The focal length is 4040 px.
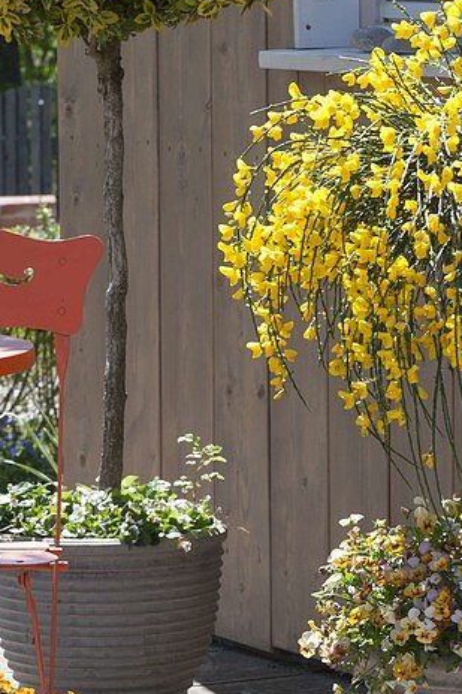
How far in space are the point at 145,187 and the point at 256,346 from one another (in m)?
3.27

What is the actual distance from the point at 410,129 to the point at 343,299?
0.54 meters

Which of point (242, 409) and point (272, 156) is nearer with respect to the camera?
point (272, 156)

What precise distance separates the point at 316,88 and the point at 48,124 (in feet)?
47.4

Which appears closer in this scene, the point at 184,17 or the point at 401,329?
the point at 401,329

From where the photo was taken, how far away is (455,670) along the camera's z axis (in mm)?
6358

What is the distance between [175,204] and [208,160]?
25 centimetres

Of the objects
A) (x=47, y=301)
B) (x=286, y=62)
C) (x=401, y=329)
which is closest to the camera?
(x=401, y=329)

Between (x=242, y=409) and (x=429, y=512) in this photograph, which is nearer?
(x=429, y=512)

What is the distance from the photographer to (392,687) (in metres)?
6.45

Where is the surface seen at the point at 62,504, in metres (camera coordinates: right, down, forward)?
(-0.34, 0.32, 8.25)

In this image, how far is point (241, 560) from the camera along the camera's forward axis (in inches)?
377

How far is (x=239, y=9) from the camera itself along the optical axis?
913cm

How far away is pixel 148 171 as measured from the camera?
32.5 ft

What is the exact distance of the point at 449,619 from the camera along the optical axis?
6378mm

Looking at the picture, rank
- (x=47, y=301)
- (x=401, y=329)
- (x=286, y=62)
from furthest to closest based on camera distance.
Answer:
1. (x=286, y=62)
2. (x=47, y=301)
3. (x=401, y=329)

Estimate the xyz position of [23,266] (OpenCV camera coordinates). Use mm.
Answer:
(-390, -150, 7598)

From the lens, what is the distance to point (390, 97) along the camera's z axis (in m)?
6.42

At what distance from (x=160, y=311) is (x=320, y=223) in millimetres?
3529

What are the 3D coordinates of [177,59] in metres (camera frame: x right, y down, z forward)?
(-0.13, -0.69, 9.71)

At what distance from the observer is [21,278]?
24.2ft

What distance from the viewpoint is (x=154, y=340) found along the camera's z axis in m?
9.94

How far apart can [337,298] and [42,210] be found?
10.7m
